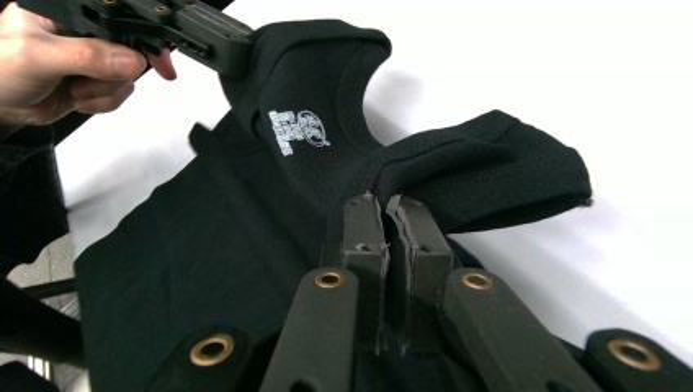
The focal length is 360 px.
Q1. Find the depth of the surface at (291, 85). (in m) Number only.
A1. 0.181

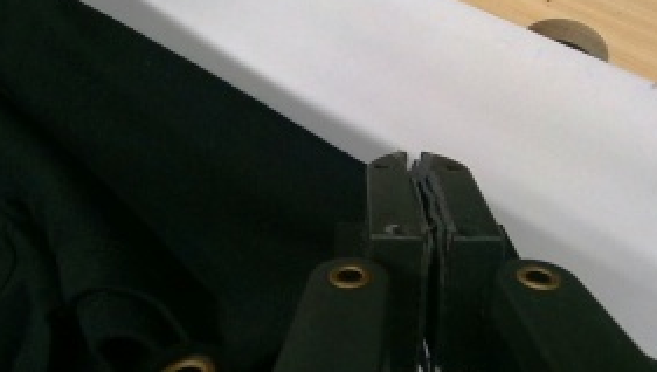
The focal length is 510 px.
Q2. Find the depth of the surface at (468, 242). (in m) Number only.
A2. 0.077

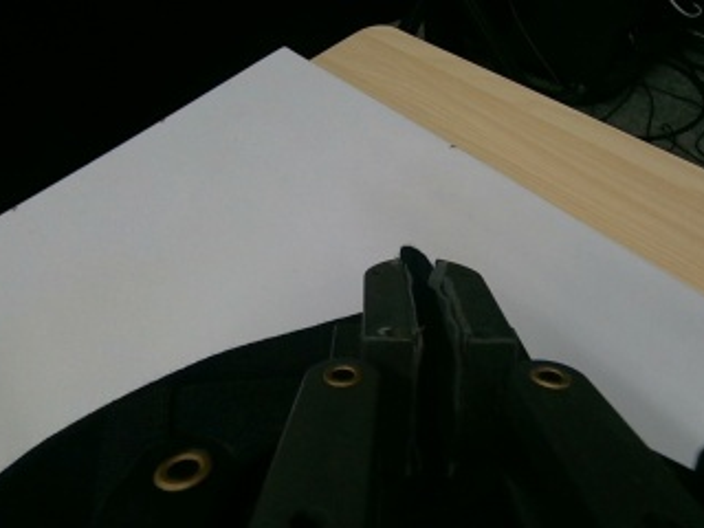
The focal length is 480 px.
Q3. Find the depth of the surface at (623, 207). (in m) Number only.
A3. 0.275

